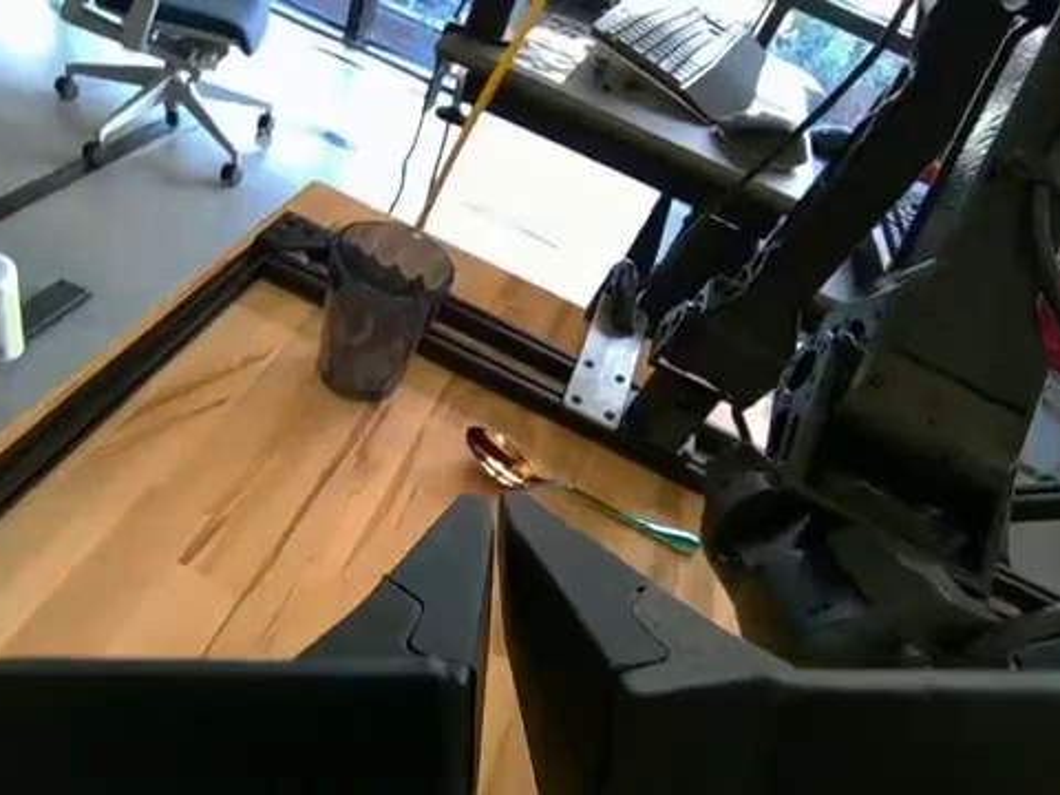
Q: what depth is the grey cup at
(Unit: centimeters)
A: 49.8 centimetres.
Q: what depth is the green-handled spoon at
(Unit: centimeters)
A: 55.0 centimetres.
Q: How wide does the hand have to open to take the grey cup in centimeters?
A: 7.8 centimetres.
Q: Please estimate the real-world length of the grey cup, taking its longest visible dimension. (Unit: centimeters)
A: 13.2 centimetres.
